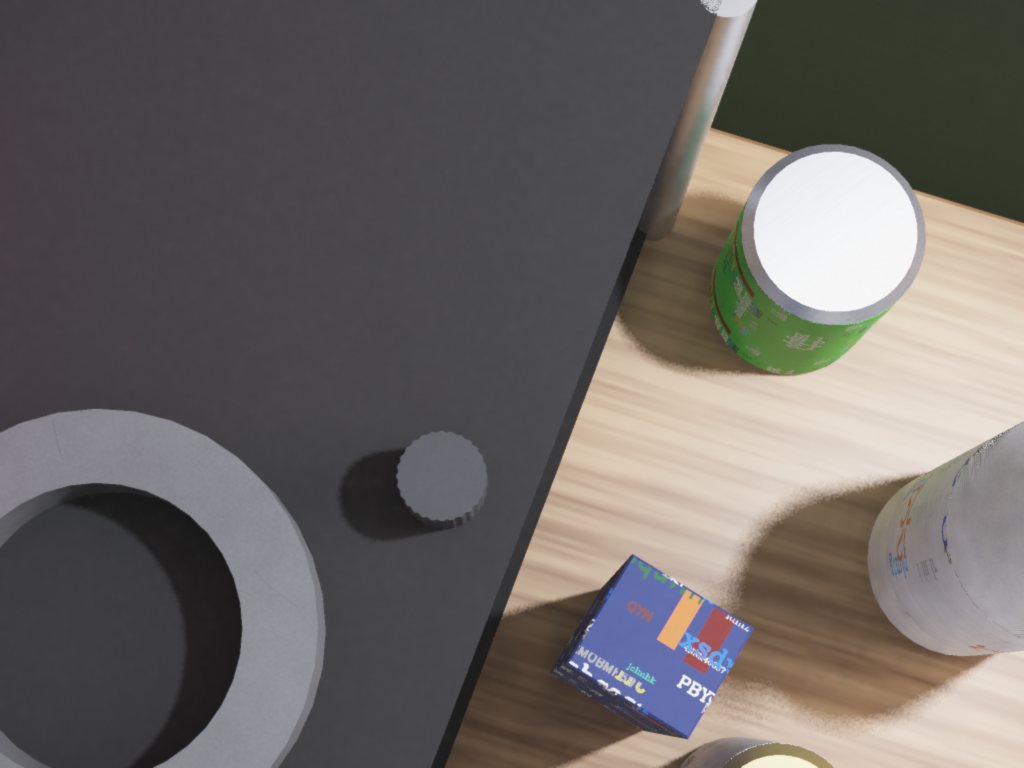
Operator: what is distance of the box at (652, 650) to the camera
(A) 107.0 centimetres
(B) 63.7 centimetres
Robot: (B) 63.7 centimetres
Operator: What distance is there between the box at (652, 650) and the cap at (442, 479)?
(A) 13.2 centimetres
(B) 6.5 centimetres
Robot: (A) 13.2 centimetres
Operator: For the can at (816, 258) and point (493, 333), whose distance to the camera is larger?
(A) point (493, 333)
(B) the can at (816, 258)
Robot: (B) the can at (816, 258)
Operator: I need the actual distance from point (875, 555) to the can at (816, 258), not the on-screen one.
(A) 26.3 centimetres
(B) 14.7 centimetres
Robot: (B) 14.7 centimetres
